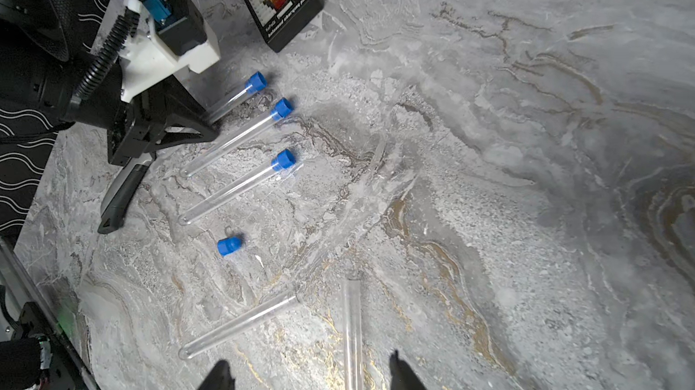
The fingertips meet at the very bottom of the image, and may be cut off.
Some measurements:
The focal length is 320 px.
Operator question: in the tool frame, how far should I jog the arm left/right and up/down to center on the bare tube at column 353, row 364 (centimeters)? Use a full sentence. The in-plane displacement from the gripper axis to the bare tube at column 353, row 364 amounts to 2.8 centimeters right and 12.5 centimeters down.
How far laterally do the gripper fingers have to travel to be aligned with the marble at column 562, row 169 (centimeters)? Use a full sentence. The off-center distance of the marble at column 562, row 169 from the gripper centerline is 16.2 centimeters right.
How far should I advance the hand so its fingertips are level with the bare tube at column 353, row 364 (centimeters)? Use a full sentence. The along-axis distance from the fingertips to the bare tube at column 353, row 364 works out to 10.3 centimeters.
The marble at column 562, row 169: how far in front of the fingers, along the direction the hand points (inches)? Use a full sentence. The remaining forward travel before the fingers are even with the marble at column 562, row 169 is 5.3 inches.
